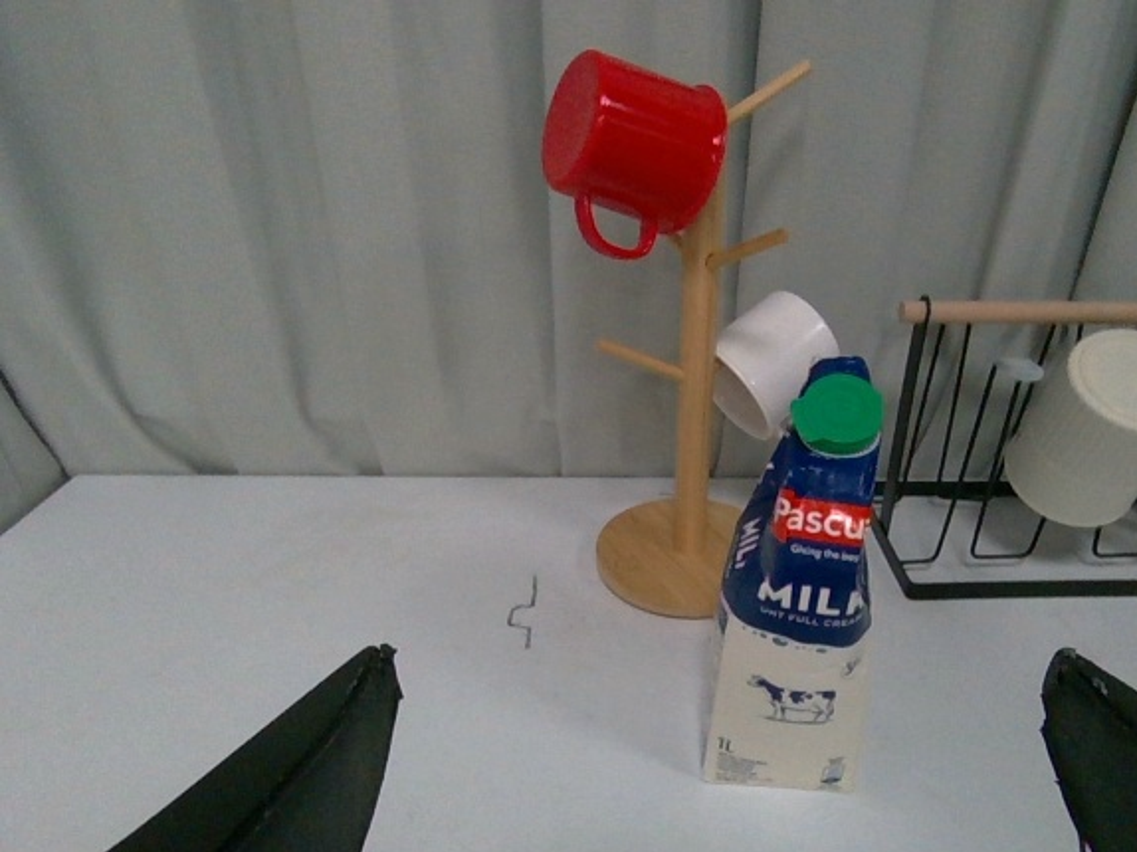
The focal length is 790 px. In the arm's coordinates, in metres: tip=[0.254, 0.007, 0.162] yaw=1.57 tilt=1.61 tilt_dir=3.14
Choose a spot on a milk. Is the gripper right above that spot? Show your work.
Milk: pixel (803, 583)
Going straight down, the gripper lands: below the picture
Error right in the picture ≈ 0.059 m
Error up in the picture ≈ 0.169 m
Picture right, in the arm's axes = (cos(yaw), sin(yaw)) = (cos(1.57), sin(1.57)) = (0.001, 1.000)
Picture up, in the arm's axes = (-sin(yaw), cos(yaw)) = (-1.000, 0.001)
Move = error right × picture right + error up × picture up = 0.059 × (0.001, 1.000) + 0.169 × (-1.000, 0.001) = (-0.169, 0.059) m
Goal = tip + move = (0.254, 0.007) + (-0.169, 0.059) = (0.085, 0.066) m
Length of the move = √((-0.169)² + 0.059²) = 0.179 m
Lined up (within 0.02 m)? 0.179 ≥ 0.02, so no
